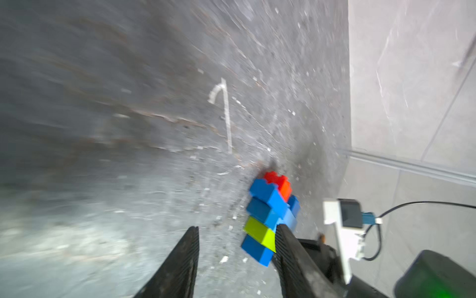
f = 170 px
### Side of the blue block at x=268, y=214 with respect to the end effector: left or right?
Right, judging by the image.

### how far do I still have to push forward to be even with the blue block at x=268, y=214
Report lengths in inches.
3.3 in from the fingertips.

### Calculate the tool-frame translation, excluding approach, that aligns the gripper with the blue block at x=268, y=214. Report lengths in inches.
Shift 1.5 in to the right and 3.1 in down.

